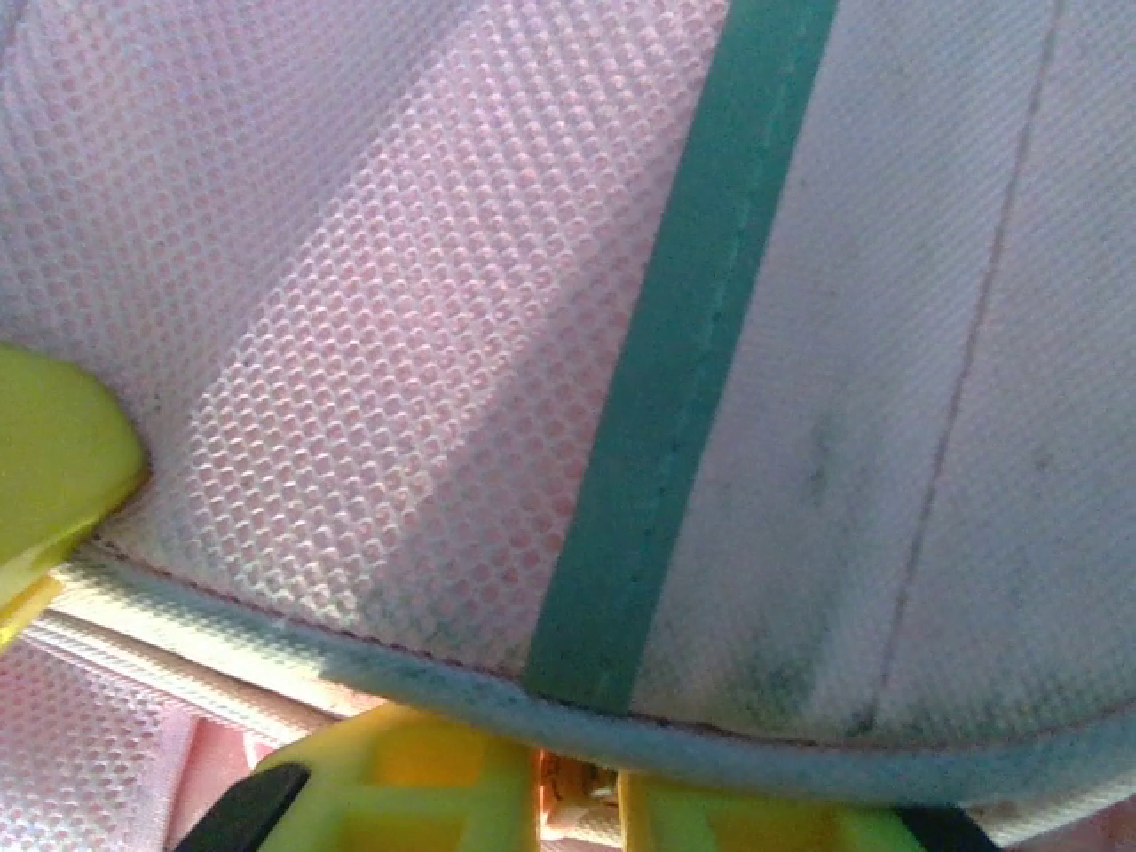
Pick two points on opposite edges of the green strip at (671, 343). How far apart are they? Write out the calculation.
Actual size ~ 1.1 cm
Endpoints: (628, 331), (732, 361)
Size in the image = sqrt((732 - 628)**2 + (361 - 331)**2) = 108 px
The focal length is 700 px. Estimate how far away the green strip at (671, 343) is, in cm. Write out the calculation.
Depth = focal length * actual size / size in the image = 700 * 1.1 / 108 = 7.1 cm
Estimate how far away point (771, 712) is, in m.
0.067
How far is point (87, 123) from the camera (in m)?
0.082
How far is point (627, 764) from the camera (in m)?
0.062
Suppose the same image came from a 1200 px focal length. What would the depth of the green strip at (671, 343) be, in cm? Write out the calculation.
Depth = focal length * actual size / size in the image = 1200 * 1.1 / 108 = 12.2 cm
